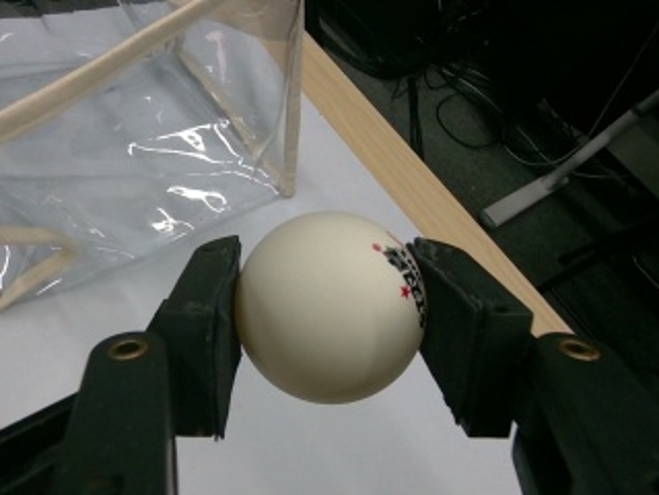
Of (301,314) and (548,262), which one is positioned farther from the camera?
(548,262)

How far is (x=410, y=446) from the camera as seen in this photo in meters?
0.326

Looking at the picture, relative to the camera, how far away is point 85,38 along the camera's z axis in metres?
0.402

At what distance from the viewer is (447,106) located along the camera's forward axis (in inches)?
66.51

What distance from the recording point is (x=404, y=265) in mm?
87

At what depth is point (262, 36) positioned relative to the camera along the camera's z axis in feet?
0.911

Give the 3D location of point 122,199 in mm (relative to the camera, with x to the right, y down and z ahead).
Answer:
(-162, -38, 338)

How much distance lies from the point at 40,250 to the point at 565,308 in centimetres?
144.0

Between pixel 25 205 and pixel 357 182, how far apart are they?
28.3cm

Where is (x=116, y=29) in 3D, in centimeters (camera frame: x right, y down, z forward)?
(-21.0, -21.5, 42.2)

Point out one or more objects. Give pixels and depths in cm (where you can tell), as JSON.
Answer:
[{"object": "cream-white ball", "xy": [328, 308], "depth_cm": 7.7}, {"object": "clear plastic bag", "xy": [110, 145]}]

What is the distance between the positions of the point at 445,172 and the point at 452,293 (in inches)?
58.65

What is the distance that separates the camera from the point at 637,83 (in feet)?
4.764

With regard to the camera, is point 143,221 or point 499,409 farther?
point 143,221

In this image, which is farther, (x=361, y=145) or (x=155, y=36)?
(x=361, y=145)

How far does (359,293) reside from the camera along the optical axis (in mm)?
79

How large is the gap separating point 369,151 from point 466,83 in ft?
4.879

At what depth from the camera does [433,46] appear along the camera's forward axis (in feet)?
5.498
